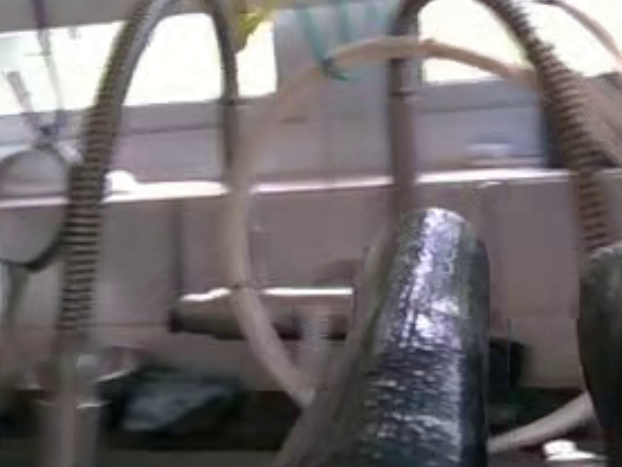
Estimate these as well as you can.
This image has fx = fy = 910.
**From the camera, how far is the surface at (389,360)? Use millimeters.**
68 millimeters

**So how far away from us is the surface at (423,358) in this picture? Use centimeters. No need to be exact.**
7 centimeters

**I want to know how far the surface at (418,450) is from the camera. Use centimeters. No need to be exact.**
6 centimeters

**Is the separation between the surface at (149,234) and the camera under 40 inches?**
yes

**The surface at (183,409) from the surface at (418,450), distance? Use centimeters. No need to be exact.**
48 centimeters

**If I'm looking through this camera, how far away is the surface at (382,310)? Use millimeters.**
77 millimeters

